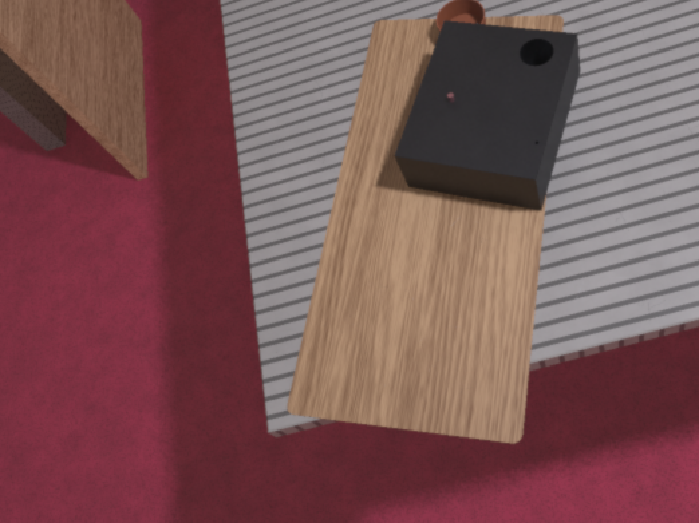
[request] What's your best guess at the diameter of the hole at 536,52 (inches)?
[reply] 1.6
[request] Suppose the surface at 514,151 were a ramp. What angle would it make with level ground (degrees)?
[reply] 0
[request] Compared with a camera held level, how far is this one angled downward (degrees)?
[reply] 61
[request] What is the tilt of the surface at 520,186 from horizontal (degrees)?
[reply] 90
